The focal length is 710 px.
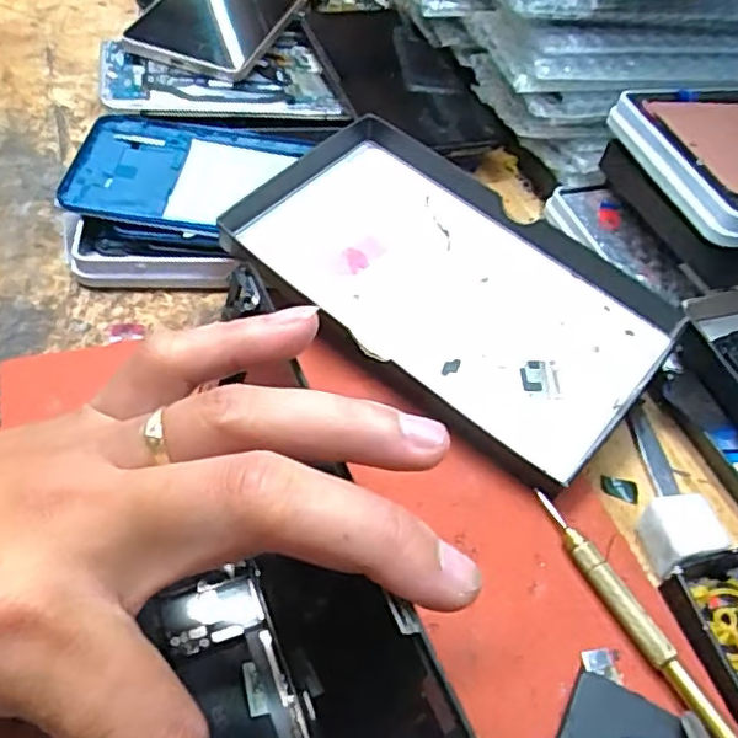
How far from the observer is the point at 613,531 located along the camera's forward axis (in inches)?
10.07

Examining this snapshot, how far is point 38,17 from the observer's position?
1.574ft

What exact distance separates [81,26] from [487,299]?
360mm

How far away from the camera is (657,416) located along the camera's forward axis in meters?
0.295

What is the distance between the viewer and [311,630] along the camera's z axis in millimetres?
228

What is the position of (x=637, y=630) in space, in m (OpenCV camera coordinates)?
(0.086, 0.083, 0.227)

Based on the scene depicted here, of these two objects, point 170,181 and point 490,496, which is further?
point 170,181

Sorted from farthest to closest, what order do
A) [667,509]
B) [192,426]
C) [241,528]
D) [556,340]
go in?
1. [556,340]
2. [667,509]
3. [192,426]
4. [241,528]

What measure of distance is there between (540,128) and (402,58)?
0.520ft

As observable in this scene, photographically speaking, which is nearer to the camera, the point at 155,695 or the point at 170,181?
the point at 155,695

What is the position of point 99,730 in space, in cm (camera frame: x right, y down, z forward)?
(-5.3, 7.1, 14.0)

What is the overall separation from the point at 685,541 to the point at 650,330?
0.318 ft

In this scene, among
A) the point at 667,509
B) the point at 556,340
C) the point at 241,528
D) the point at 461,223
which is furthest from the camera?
the point at 461,223

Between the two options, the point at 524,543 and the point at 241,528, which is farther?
the point at 524,543

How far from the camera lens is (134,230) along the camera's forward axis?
322 mm

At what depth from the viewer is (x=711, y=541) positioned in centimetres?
24.1

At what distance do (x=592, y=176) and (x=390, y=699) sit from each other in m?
0.270

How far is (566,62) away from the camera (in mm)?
340

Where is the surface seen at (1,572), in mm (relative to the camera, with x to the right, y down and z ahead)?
(-72, 40, 139)

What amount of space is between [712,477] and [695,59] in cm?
20.6

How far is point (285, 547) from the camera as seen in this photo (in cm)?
14.5

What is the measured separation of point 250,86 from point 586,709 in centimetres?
35.5

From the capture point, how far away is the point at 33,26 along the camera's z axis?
468 mm
